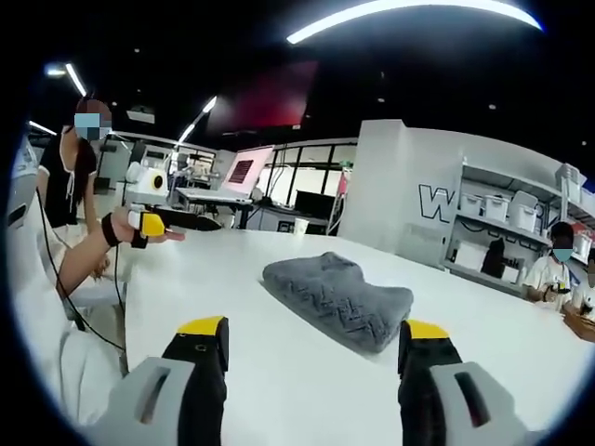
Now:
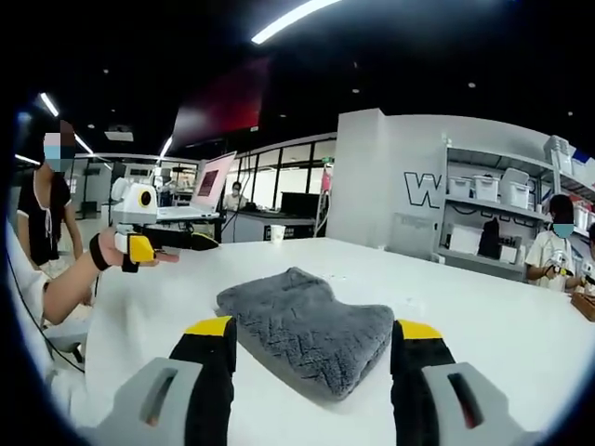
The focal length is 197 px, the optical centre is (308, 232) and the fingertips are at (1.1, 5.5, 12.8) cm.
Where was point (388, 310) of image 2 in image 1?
[410, 292]
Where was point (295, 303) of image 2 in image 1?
[337, 277]
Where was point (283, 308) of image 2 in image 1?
[329, 278]
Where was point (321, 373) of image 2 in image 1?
[368, 325]
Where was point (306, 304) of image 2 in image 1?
[344, 280]
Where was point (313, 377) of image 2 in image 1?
[361, 329]
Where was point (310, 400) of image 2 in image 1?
[352, 350]
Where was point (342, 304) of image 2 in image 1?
[370, 284]
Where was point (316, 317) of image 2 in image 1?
[353, 290]
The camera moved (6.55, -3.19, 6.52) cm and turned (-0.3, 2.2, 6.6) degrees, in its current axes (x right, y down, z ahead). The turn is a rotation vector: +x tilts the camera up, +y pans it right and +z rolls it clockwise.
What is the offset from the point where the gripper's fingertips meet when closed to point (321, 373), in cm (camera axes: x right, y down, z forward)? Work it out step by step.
In image 1: (368, 325)
Lens distortion: too large to triangulate
Depth by eye ≈ 15.5 cm
Right of the camera ≈ 1.2 cm
Down from the camera ≈ 13.7 cm
Offset = (right, down, depth) − fingertips = (1.2, 13.7, 15.5) − (1.1, 5.5, 12.8) = (0.1, 8.2, 2.7) cm
Between the fingers? no
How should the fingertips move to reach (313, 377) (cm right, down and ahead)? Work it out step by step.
In image 1: (361, 329)
Lens distortion: too large to triangulate
Depth by eye ≈ 15.6 cm
Right of the camera ≈ 0.5 cm
Down from the camera ≈ 14.4 cm
Offset = (right, down, depth) − fingertips = (0.5, 14.4, 15.6) − (1.1, 5.5, 12.8) = (-0.6, 8.9, 2.8) cm
Between the fingers? no
